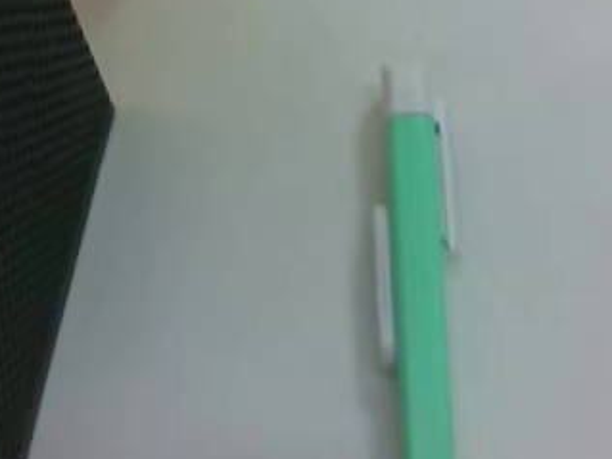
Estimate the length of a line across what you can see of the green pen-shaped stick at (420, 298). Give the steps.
Real size ≈ 1.2 cm
Edges: (379, 299), (444, 298)
Apparent size = sqrt((444 - 379)^2 + (299 - 298)^2) = 65 px
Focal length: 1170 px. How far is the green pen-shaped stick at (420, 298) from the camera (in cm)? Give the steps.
Distance = focal length * real size / apparent size = 1170 * 1.2 / 65 = 21.6 cm
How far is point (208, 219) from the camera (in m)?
0.223
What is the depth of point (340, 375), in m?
0.207
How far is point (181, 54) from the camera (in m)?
0.239
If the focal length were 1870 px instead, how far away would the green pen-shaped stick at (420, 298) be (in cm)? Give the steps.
Distance = focal length * real size / apparent size = 1870 * 1.2 / 65 = 34.5 cm
